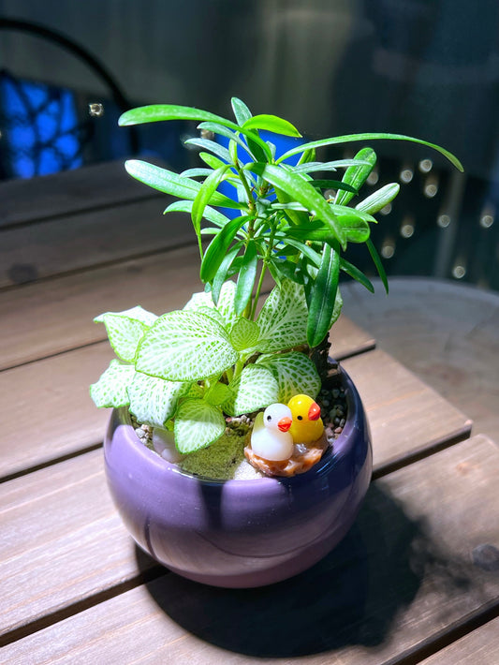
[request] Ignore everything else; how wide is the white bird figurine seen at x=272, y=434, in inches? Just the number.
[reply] 0.6
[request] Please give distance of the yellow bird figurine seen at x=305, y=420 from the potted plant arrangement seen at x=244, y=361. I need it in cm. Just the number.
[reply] 4.8
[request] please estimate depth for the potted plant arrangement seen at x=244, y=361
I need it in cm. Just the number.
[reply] 44.4
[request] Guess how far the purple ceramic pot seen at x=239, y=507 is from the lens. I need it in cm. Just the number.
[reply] 40.6
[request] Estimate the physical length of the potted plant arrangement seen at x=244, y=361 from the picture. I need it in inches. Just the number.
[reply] 7.3
